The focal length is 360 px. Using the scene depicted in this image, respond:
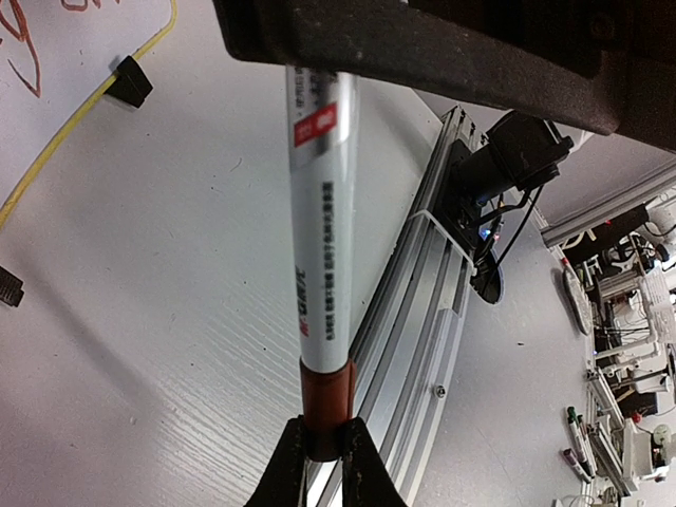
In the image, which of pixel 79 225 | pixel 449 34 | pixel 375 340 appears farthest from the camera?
pixel 375 340

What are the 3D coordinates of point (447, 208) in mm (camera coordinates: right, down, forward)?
(131, -42, 384)

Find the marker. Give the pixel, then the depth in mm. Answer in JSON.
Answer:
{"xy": [317, 231], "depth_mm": 52}

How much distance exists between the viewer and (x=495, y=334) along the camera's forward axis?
1.191ft

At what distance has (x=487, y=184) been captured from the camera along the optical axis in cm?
39.4

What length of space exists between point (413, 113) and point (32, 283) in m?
0.480

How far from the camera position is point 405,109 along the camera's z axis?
0.466 metres

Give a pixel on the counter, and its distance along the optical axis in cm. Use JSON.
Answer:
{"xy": [157, 317], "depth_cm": 18.0}

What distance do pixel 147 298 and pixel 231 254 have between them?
63 millimetres

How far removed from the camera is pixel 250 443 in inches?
7.16

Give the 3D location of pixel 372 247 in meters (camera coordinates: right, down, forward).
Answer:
(0.037, 0.001, 0.310)

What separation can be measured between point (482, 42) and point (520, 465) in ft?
1.391

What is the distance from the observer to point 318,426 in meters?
0.081

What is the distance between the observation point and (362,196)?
0.329 m

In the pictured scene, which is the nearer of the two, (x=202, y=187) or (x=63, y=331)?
(x=63, y=331)

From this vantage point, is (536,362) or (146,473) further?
(536,362)

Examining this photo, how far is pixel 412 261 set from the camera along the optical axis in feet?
1.056

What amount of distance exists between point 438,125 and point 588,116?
50.9cm

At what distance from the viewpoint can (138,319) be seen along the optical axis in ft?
0.566
